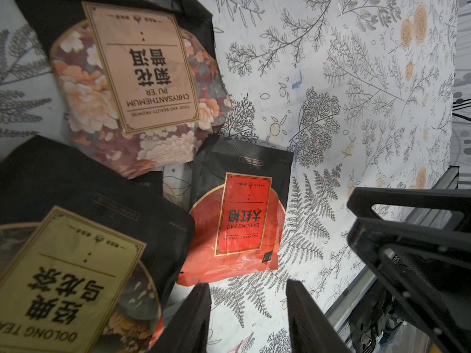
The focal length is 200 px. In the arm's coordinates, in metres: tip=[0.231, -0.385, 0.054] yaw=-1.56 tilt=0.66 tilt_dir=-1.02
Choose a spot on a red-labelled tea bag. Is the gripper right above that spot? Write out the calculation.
Red-labelled tea bag: pixel (240, 226)
Going straight down, the gripper lands at: (213, 256)
Error right in the image ≈ 0.020 m
Error up in the image ≈ 0.015 m
Image right, in the arm's axes = (cos(yaw), sin(yaw)) = (cos(-1.56), sin(-1.56)) = (0.011, -1.000)
Image up, in the arm's axes = (-sin(yaw), cos(yaw)) = (1.000, 0.011)
Move = error right × image right + error up × image up = 0.020 × (0.011, -1.000) + 0.015 × (1.000, 0.011) = (0.015, -0.020) m
Target = tip + move = (0.231, -0.385) + (0.015, -0.020) = (0.246, -0.405) m
Distance to move = √(0.015² + (-0.020)²) = 0.025 m
Lined up (within 0.02 m)? 0.025 ≥ 0.02, so no
